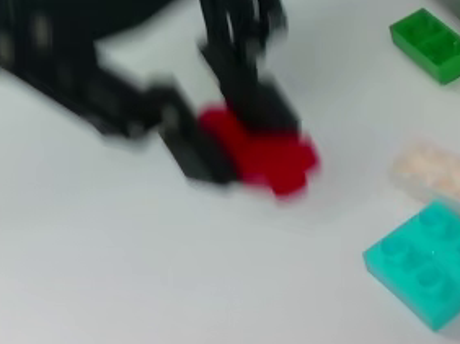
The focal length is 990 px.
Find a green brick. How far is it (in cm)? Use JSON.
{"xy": [431, 46], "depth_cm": 37.0}
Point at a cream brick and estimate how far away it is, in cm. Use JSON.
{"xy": [444, 178], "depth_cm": 33.0}
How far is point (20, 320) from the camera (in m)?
0.360
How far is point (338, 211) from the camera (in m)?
0.345
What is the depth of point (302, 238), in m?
0.342
